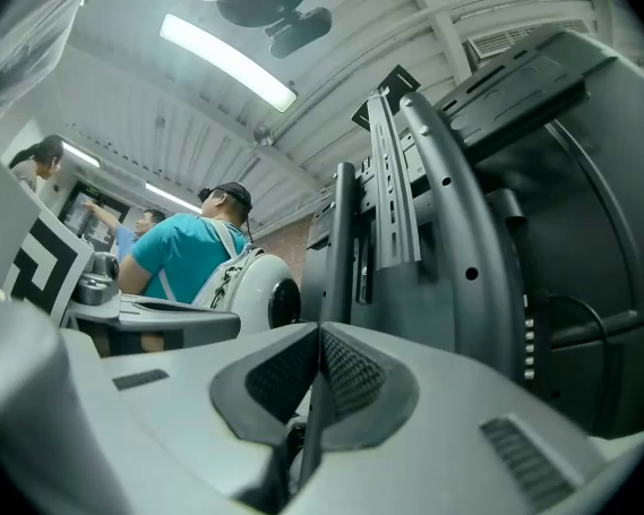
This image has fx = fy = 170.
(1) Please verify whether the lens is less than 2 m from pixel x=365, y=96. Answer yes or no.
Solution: yes
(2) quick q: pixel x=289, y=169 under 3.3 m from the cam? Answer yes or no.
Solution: yes
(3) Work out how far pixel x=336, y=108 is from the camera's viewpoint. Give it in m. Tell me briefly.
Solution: Depth: 1.26 m.
